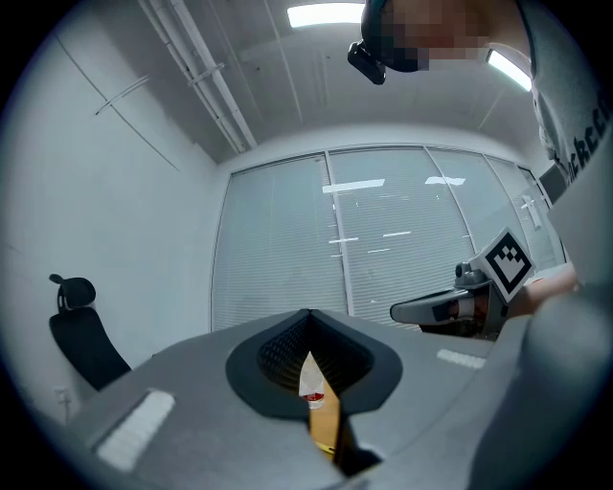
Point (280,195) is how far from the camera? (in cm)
That's 119.2 cm.
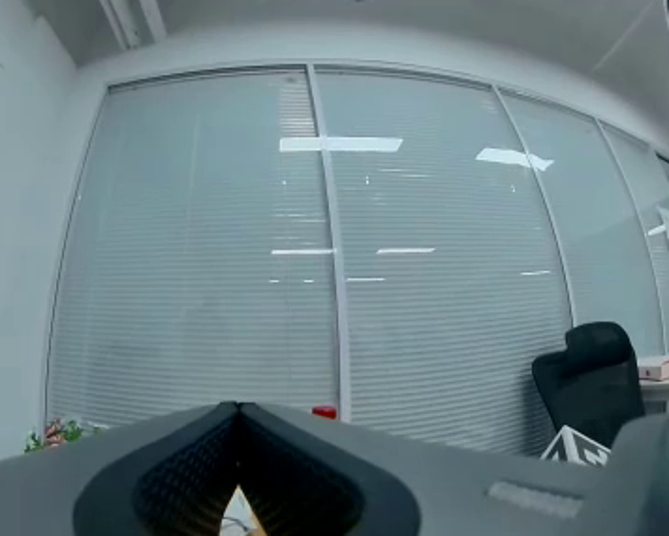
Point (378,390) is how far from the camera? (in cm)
That's 91.7 cm.
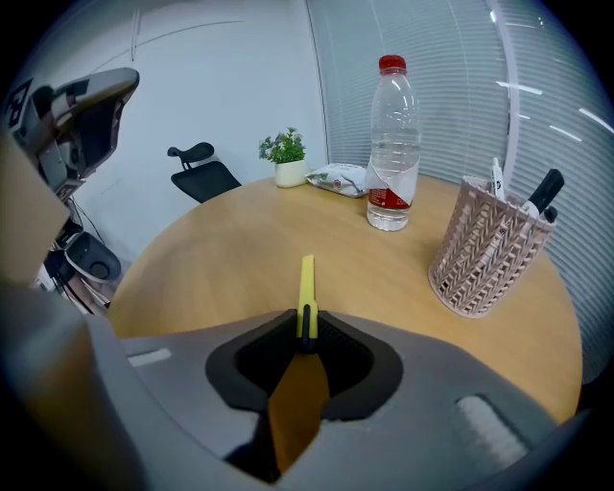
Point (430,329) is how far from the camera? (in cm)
That's 8.4 cm.
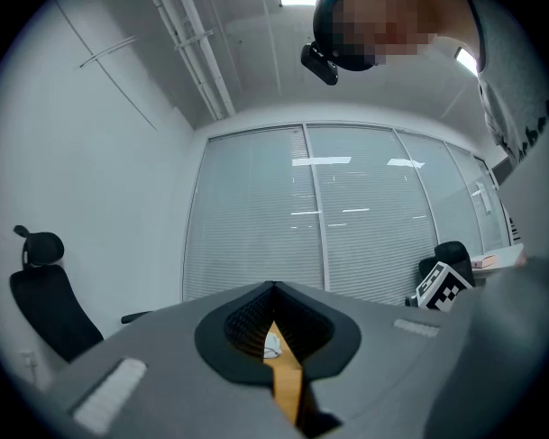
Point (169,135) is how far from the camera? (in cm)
That's 100.1 cm.
